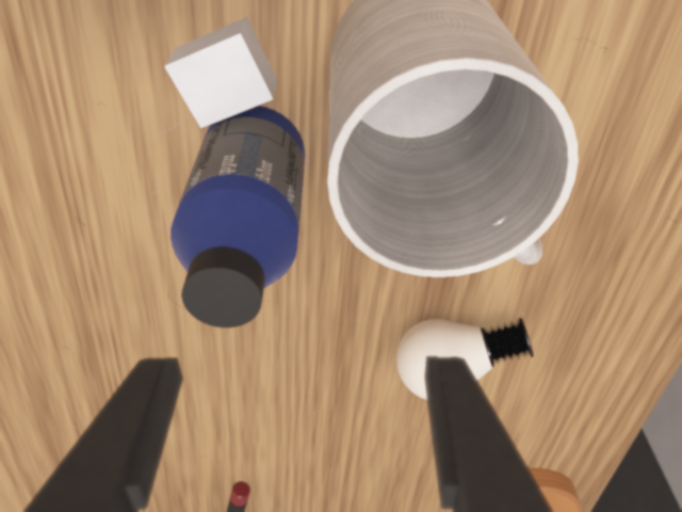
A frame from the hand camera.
<question>How far is the block laterally from where the fingertips are?</question>
<answer>I'd say 46mm to the left.</answer>
<question>How far does the hand need to go straight ahead to be even with the bulb?</question>
<answer>Still 170mm.</answer>
<question>The bottle, left or right of the fingertips, and how much?</question>
<answer>Looks like 33mm to the left.</answer>
<question>Operator check: the bulb left or right of TCP?</question>
<answer>The bulb? right.</answer>
<question>What's the spacing between the jaw tips and the mug?</question>
<answer>The mug is 205mm away.</answer>
<question>How far must the end effector move forward until its tips are level with the bottle?</question>
<answer>The bottle: 112mm.</answer>
<question>Looking at the image, is the spot at pixel (13, 292) situated on the gripper's left or right?</question>
<answer>Left, no doubt.</answer>
<question>Along the gripper's pointing direction, would the block lie beyond a 420mm advance?</question>
<answer>No.</answer>
